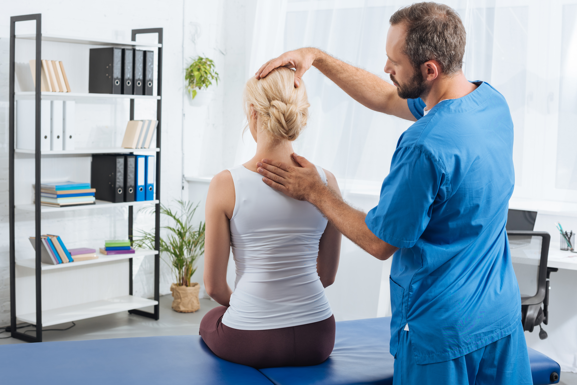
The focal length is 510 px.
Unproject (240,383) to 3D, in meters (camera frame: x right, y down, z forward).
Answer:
(-0.13, 0.50, 1.35)

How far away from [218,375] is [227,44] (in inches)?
134

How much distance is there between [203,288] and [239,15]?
89.0 inches

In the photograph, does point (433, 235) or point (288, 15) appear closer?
point (433, 235)

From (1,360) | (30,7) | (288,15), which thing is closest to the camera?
(1,360)

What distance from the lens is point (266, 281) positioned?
1417mm

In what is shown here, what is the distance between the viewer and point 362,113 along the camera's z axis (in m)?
3.28

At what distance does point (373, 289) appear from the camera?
3.29 meters

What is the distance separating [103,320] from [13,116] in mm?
1431

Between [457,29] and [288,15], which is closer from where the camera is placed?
[457,29]

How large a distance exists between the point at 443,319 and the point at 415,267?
0.41ft

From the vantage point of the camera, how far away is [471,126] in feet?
3.60

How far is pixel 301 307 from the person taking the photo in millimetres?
1453

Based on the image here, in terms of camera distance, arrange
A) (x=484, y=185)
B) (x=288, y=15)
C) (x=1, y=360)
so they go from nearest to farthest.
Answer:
(x=484, y=185), (x=1, y=360), (x=288, y=15)

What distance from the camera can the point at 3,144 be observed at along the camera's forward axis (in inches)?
119

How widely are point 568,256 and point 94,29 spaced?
317cm

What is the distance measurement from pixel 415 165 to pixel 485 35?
2272 mm

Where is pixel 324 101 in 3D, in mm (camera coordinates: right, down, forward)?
(246, -616, 3465)

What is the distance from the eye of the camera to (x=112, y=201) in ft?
10.7

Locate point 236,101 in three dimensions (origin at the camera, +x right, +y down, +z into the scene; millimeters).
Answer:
(-438, -763, 4312)

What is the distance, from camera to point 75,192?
305cm

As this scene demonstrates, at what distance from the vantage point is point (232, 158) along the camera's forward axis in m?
4.37

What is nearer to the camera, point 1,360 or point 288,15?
point 1,360
